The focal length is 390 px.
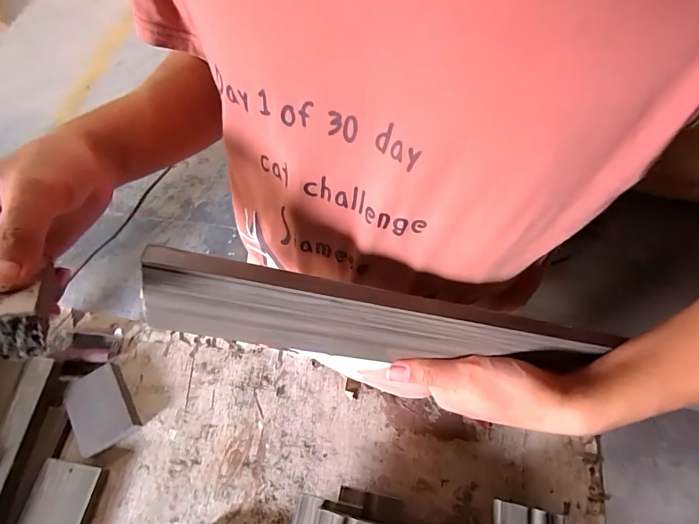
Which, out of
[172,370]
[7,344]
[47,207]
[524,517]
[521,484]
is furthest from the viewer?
[172,370]

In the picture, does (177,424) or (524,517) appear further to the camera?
(177,424)

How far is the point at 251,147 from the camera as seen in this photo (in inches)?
10.72

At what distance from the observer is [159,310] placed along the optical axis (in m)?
0.250

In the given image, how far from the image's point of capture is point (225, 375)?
0.569 m

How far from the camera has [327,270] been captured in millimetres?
312

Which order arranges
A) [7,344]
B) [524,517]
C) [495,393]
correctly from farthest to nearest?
[524,517], [495,393], [7,344]

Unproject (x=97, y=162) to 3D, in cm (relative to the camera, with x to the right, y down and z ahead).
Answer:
(-17.1, -6.8, 26.5)

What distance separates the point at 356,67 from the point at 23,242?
18.9cm

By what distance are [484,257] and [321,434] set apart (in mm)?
383

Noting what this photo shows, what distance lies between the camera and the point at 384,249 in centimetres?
26.3

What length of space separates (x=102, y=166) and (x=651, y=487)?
1.742 metres

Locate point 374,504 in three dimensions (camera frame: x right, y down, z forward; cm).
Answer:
(3.0, 28.6, 45.8)

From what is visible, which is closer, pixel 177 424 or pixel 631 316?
pixel 177 424

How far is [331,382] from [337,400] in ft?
0.084

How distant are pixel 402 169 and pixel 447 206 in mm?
34

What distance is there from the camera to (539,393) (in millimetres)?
265

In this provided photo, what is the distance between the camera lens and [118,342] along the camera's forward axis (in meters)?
0.592

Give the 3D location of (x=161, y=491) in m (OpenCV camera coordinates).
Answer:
(-0.245, 0.300, 0.508)

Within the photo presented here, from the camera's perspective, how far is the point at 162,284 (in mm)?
231

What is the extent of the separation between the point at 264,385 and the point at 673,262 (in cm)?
129.7

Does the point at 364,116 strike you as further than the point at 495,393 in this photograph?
No

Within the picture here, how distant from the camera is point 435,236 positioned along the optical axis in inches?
9.65
